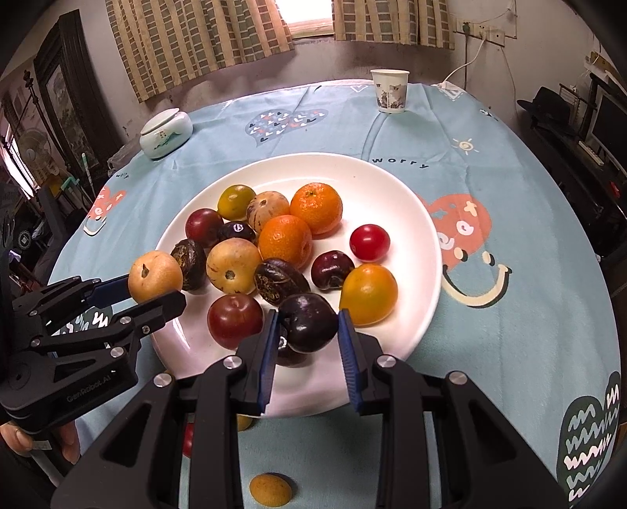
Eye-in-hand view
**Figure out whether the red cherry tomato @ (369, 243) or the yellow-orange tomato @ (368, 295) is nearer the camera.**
the yellow-orange tomato

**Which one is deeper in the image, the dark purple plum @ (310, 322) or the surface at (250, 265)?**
the surface at (250, 265)

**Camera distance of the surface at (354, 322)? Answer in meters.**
0.155 meters

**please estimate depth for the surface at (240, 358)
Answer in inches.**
3.0 inches

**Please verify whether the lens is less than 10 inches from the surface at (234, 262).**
yes

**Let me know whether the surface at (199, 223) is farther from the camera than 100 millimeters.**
yes

